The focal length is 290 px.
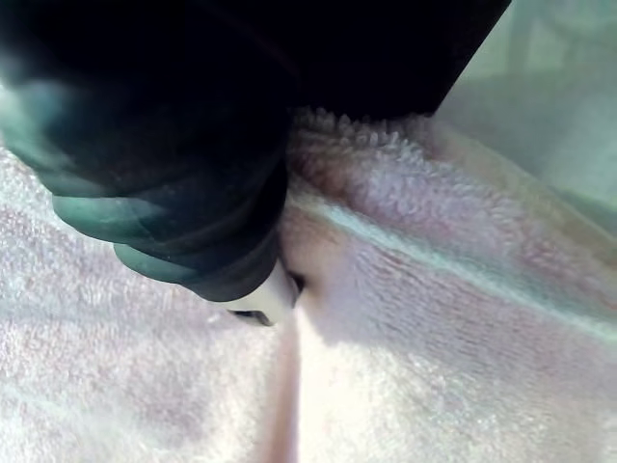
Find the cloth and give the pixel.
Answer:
(433, 317)

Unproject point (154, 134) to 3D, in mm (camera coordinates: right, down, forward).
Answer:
(-22, -16, 44)

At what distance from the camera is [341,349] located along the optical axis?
102 millimetres

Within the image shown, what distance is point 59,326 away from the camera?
4.10 inches

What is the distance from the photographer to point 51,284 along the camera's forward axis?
99 millimetres

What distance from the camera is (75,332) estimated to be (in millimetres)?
105

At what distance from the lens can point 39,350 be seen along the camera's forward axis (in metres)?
0.106

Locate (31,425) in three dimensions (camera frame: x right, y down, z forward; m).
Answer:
(-0.106, 0.072, 0.112)

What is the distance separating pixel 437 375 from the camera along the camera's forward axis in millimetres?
92

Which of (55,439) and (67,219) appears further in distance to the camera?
(55,439)

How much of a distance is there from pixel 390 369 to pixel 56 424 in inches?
5.11

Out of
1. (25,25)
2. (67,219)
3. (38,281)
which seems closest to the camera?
(25,25)

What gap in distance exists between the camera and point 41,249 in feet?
0.314

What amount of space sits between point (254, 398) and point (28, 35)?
0.118m

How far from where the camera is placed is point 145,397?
0.365ft

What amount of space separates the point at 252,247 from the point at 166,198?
0.063 ft

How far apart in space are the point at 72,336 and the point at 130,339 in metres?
0.020
